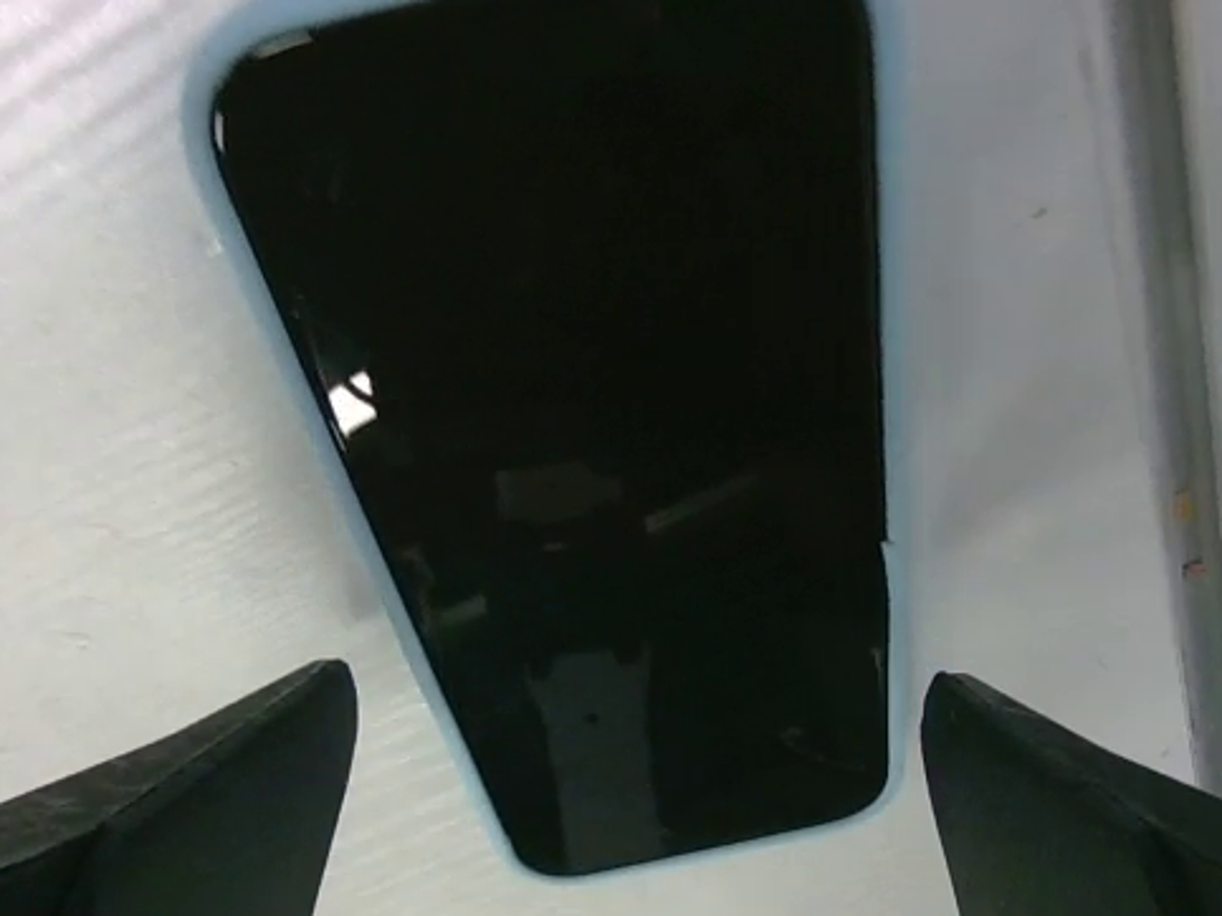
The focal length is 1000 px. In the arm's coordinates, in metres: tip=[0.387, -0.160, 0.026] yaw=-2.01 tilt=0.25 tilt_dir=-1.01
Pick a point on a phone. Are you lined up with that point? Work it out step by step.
Phone: pixel (588, 436)
Going straight down, the gripper lands at: (633, 655)
Offset right in the picture ≈ -0.006 m
Offset up in the picture ≈ 0.039 m
Picture right, in the arm's axes = (cos(yaw), sin(yaw)) = (cos(-2.01), sin(-2.01)) = (-0.425, -0.905)
Picture up, in the arm's axes = (-sin(yaw), cos(yaw)) = (0.905, -0.425)
Move = offset right · picture right + offset up · picture up = -0.006 · (-0.425, -0.905) + 0.039 · (0.905, -0.425) = (0.038, -0.011) m
Goal = tip + move = (0.387, -0.160) + (0.038, -0.011) = (0.425, -0.171) m
Length of the move = √(0.038² + (-0.011)²) = 0.040 m
Lined up (within 0.02 m)? 0.040 ≥ 0.02, so no
